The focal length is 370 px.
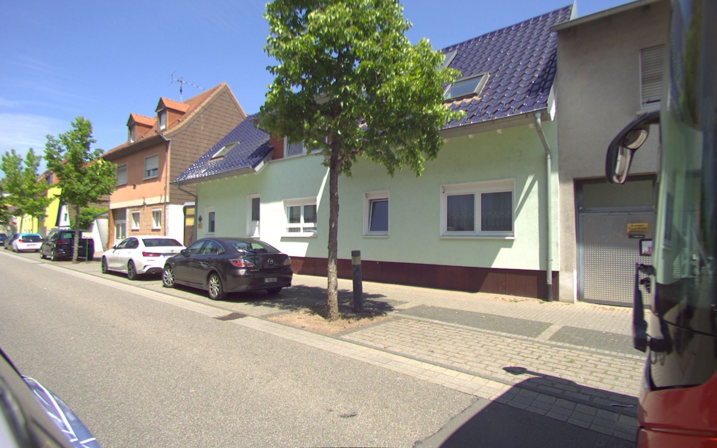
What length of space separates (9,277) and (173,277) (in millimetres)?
7119

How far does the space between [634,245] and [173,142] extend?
71.6ft

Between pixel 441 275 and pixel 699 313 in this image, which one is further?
pixel 441 275

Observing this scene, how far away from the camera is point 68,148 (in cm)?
1927

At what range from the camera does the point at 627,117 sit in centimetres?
768

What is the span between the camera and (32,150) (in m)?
32.1

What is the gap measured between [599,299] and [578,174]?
2732 millimetres

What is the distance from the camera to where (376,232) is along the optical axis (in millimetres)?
11955

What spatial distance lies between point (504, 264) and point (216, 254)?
23.9ft

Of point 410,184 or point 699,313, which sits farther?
point 410,184

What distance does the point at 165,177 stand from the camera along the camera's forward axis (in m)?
21.6

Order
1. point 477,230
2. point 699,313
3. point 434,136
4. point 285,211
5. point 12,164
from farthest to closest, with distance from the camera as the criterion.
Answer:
point 12,164 > point 285,211 > point 477,230 > point 699,313 > point 434,136

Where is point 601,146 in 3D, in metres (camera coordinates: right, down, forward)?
(5.34, -1.60, 8.02)

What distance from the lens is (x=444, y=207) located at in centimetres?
1034

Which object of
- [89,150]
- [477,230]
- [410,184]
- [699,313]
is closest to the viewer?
[699,313]

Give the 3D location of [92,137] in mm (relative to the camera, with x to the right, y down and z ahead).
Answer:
(-13632, -4330, 19519)

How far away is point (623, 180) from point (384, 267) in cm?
637

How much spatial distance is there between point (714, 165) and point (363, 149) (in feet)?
21.5

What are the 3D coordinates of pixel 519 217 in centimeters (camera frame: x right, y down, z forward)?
(400, -11, 894)

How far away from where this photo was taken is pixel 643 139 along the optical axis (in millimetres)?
7539

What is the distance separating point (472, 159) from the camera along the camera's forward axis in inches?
385

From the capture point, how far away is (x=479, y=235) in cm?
971

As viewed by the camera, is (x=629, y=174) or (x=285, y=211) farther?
(x=285, y=211)
